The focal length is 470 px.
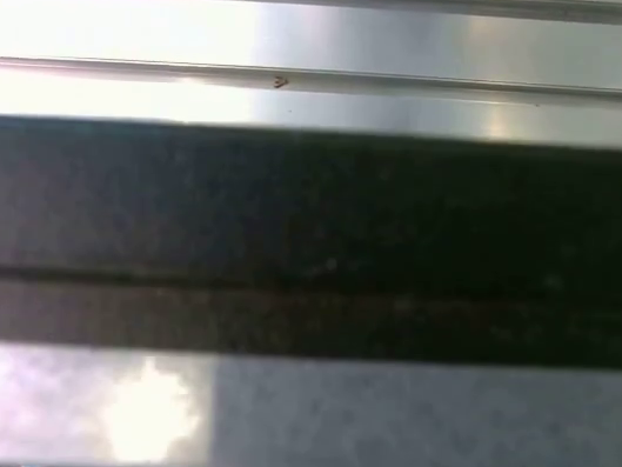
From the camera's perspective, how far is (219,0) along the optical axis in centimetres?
20.8

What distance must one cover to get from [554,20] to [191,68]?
163 millimetres

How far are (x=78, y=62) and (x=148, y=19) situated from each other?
3.6 cm

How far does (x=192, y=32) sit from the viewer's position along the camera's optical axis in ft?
0.679

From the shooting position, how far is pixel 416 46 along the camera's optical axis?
207mm

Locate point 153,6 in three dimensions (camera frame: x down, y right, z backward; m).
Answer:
(-0.100, -0.070, -0.207)

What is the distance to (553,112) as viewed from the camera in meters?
0.205

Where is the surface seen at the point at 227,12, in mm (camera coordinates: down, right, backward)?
(-98, -37, -207)

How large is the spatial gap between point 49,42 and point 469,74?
0.185 m

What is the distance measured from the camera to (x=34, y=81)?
0.205 m

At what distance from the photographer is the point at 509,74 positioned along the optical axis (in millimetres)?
205

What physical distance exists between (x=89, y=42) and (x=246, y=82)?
0.071m

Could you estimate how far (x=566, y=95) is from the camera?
20.6 centimetres

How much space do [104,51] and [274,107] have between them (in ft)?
0.259

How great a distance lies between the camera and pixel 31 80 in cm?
20.5

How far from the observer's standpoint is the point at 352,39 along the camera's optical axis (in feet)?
0.680

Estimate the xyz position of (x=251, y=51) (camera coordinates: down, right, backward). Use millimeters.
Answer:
(-80, -26, -207)
